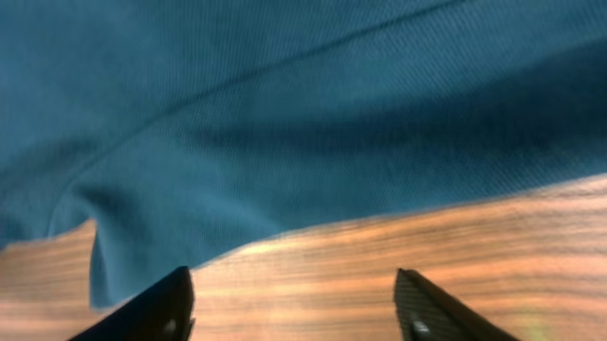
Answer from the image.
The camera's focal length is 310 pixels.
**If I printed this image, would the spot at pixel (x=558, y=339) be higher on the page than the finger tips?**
no

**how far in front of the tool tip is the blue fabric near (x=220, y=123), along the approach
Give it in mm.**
45 millimeters

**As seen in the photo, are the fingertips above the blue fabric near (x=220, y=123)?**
no

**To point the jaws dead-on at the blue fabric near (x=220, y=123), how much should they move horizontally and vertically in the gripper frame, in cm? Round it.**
3 centimeters to the left; 4 centimeters up

